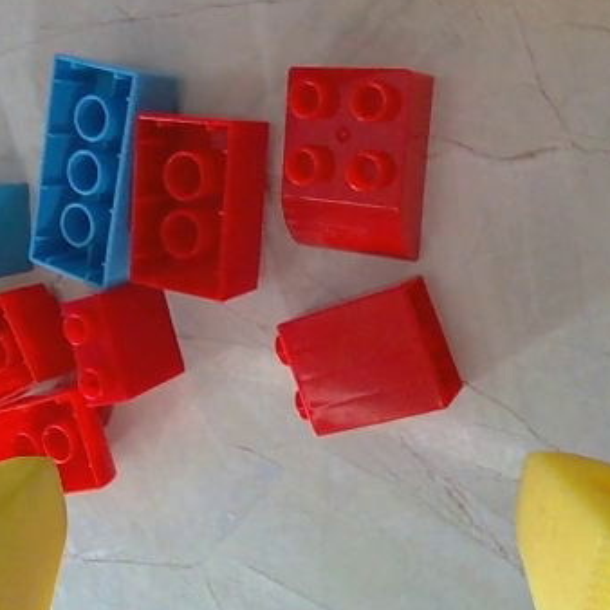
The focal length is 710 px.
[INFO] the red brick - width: 41 mm.
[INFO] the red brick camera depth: 177 mm.
